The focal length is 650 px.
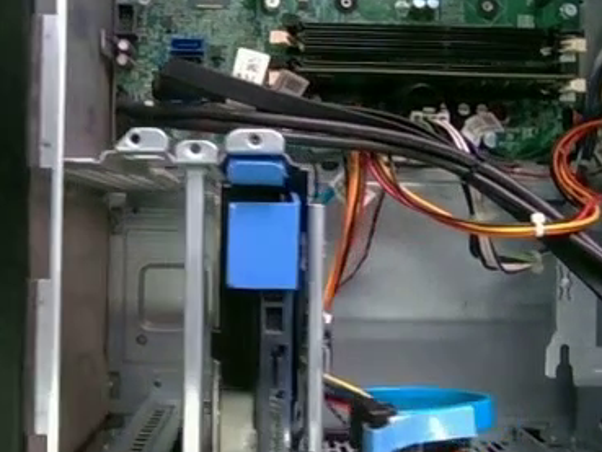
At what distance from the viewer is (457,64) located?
1.104ft

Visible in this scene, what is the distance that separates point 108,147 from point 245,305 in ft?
0.570

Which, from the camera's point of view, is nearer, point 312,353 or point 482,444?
point 312,353

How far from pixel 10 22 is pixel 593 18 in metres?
0.305

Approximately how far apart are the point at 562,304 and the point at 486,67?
0.414ft

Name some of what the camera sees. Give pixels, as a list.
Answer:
- cables (491,227)

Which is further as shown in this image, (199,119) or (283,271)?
(199,119)

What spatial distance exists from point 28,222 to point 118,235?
0.169 meters

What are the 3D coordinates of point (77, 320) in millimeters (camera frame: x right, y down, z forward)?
(-99, 42, 283)

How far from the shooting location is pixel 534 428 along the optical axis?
1.165ft

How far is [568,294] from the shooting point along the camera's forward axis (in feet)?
0.979

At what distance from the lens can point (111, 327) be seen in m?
0.342

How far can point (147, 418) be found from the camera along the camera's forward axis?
1.016 feet

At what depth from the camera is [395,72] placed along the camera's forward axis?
0.993 feet

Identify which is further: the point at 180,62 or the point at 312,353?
the point at 180,62

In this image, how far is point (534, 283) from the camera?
0.358 m

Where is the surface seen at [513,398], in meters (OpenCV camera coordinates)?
(0.116, 0.095, 0.356)

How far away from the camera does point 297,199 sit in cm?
20.3
